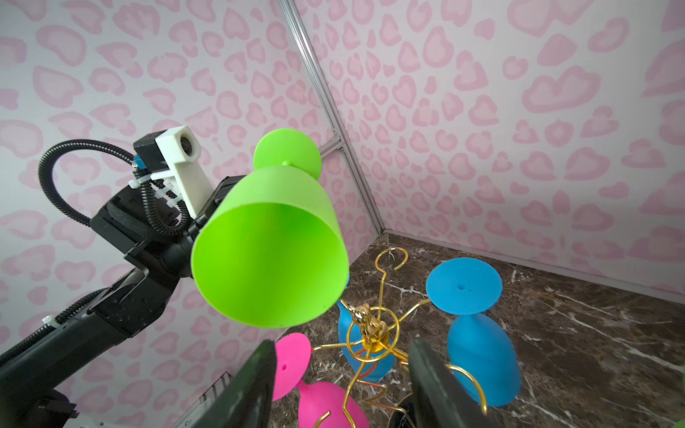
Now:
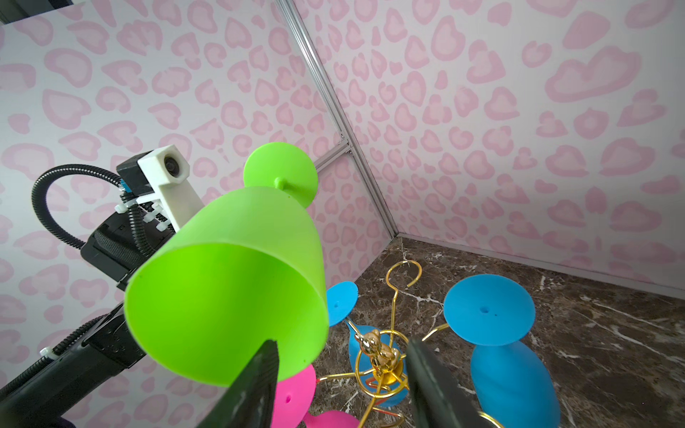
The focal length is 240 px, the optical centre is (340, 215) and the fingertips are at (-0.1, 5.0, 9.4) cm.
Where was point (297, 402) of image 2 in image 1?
[293, 368]
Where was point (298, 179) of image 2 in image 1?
[304, 165]
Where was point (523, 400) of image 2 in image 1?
[492, 366]
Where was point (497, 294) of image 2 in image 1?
[472, 273]
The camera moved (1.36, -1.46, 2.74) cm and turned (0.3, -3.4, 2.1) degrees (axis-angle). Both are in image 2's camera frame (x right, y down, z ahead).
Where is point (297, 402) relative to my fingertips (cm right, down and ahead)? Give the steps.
Match in image 1: (293, 368)
Lens distortion: small
Corrected for the turn = (293, 368) rotated by (-0.3, 3.4, -2.1) degrees = (313, 370)
Disparity in y = 370 − 402 = -32 px
Pixels from centre = 370 − 215 = 155 px
Depth = (focal length × move down − pixels from centre × move ahead) ÷ disparity = (240 × (-1.46) − 155 × 2.74) ÷ (-32) = (-350.4 − 424.7) ÷ (-32) = -775.1 ÷ (-32) = 24.2 cm
Right of the camera ≈ -4.3 cm
Down from the camera ≈ 17.7 cm
Offset = (right, down, depth) − fingertips = (-4.3, 17.7, 24.2) − (-0.1, 5.0, 9.4) = (-4.2, 12.7, 14.8) cm
Would closing now pinch that exact spot? no
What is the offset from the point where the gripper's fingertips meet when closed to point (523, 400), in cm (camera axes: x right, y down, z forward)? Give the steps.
Match in image 1: (492, 366)
Lens distortion: small
Corrected for the turn = (492, 366) rotated by (-0.3, 3.4, -2.1) degrees = (519, 368)
Disparity in y = 368 − 400 = -32 px
Pixels from centre = 368 − 215 = 153 px
Depth = (focal length × move down − pixels from centre × move ahead) ÷ disparity = (240 × (-1.46) − 153 × 2.74) ÷ (-32) = (-350.4 − 419.22) ÷ (-32) = -769.62 ÷ (-32) = 24.1 cm
Right of the camera ≈ 18.5 cm
Down from the camera ≈ 17.5 cm
Offset = (right, down, depth) − fingertips = (18.5, 17.5, 24.1) − (-0.1, 5.0, 9.4) = (18.6, 12.5, 14.7) cm
Would closing now pinch that exact spot? no
